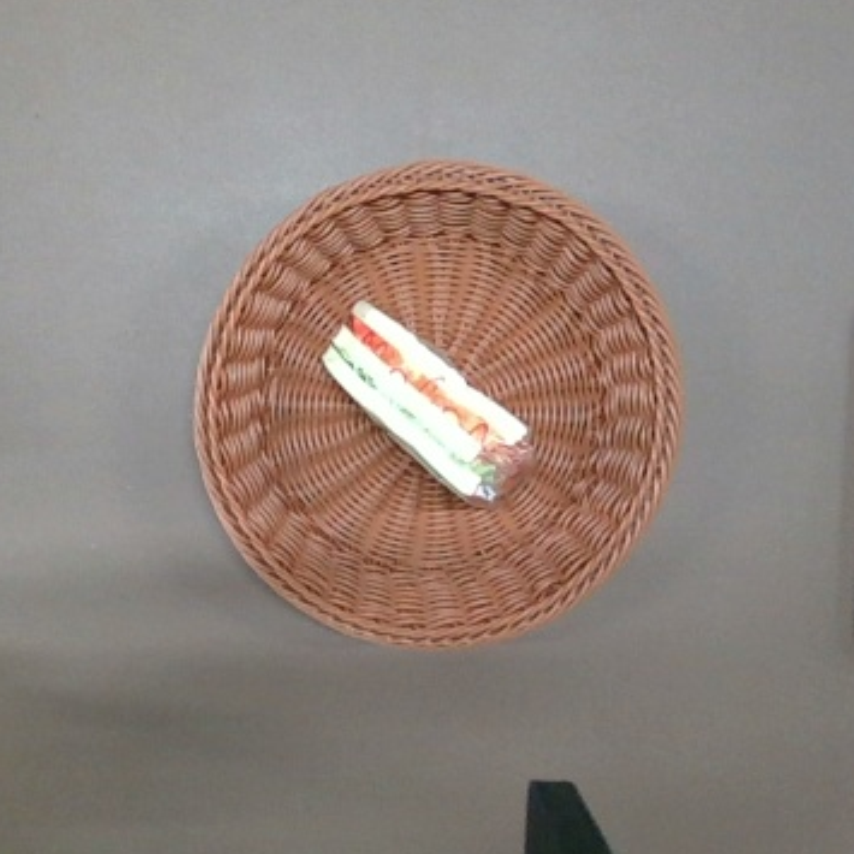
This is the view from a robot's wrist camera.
how far left right up down to get on the sandwich
Measure in metres. Right 0.070 m; up 0.042 m
find the forward offset of the sandwich from the fingertips along the gripper's axis
Measure in metres. 0.381 m
What distance lies between the basket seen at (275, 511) and the tips of the gripper, in metres? 0.445 m
